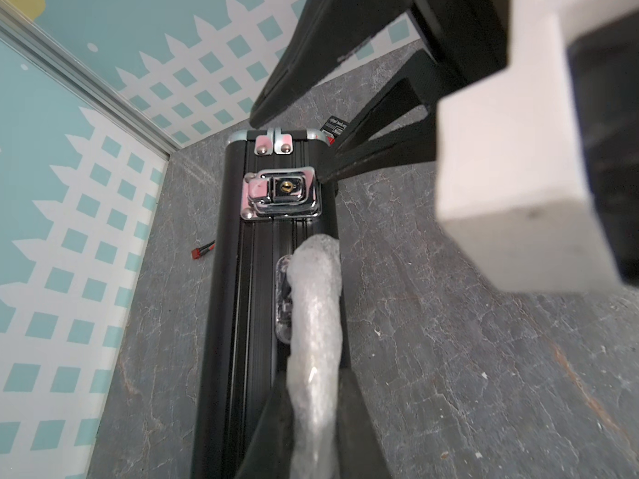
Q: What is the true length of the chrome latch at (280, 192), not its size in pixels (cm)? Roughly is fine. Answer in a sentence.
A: Taking its longest dimension, the chrome latch at (280, 192) measures about 4cm.
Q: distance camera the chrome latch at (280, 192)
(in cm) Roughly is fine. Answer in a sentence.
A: Looking through the camera, the chrome latch at (280, 192) is about 15cm away.
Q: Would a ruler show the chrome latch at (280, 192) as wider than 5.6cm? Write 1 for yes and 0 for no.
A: 0
